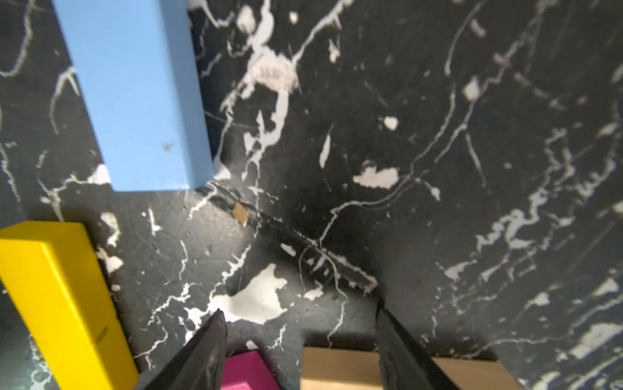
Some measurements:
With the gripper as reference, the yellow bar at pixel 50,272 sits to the left.
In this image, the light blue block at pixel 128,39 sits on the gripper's left.
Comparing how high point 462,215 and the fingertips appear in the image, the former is higher.
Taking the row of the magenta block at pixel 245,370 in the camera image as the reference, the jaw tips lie above it.
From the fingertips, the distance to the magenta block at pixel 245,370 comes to 3.6 centimeters.
